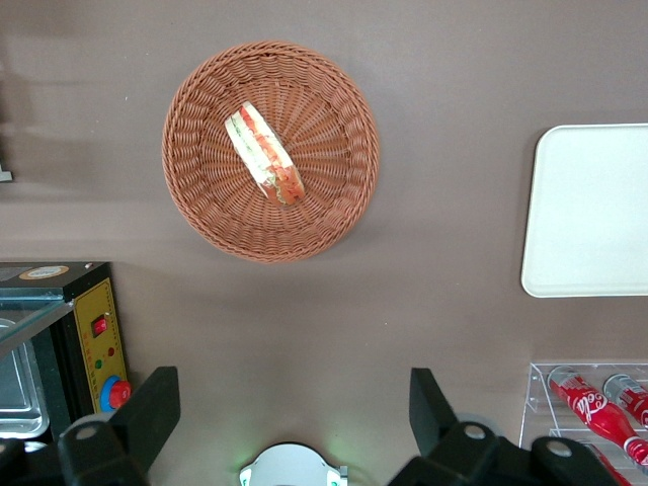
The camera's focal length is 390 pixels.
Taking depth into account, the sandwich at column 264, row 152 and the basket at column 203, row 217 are 15.1 centimetres apart.
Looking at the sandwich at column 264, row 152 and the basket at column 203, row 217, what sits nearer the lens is the sandwich.
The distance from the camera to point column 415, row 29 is 53.5 centimetres.
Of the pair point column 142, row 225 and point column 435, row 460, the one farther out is point column 142, row 225.
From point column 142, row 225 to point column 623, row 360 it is 83.3 centimetres.
